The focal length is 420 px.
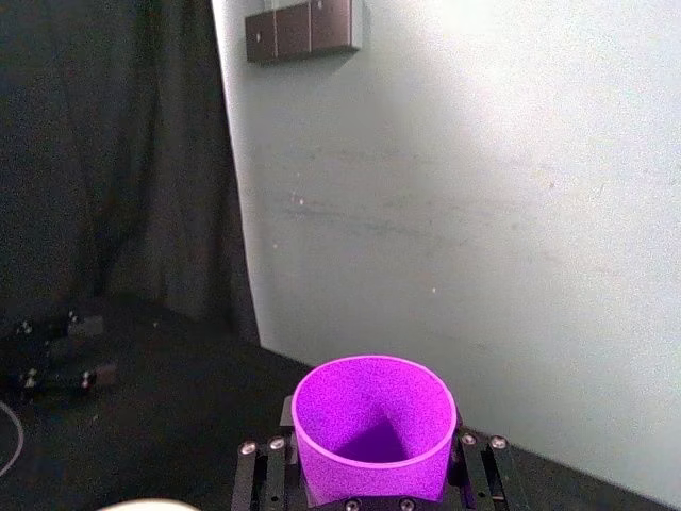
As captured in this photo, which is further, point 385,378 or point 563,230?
point 563,230

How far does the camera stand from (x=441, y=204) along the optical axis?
730 millimetres

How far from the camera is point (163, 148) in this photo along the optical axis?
883mm

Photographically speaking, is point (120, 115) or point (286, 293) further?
point (286, 293)

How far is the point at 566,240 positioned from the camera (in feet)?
2.06

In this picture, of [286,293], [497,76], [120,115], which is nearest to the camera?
[497,76]

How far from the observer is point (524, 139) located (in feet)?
2.07

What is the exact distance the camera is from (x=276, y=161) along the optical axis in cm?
92.6

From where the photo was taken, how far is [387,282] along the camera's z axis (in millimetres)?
830

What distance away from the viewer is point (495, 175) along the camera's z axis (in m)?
0.67

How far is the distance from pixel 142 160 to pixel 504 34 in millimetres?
708

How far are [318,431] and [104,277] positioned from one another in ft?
2.83

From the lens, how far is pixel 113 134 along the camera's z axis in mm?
805

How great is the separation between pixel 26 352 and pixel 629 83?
30.04 inches

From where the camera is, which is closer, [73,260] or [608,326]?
[608,326]

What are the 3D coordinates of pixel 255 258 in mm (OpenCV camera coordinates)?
(-205, 5, 1031)

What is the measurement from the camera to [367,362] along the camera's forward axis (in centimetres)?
15.6

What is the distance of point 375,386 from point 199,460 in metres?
0.35

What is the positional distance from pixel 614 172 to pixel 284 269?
0.67 meters

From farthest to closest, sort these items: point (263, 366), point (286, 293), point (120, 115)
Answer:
point (286, 293) → point (120, 115) → point (263, 366)

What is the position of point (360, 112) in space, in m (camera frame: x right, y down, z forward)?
(0.039, -0.269, 0.783)

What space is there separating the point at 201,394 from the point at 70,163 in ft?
1.71

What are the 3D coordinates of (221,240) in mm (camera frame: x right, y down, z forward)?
(-263, -36, 936)
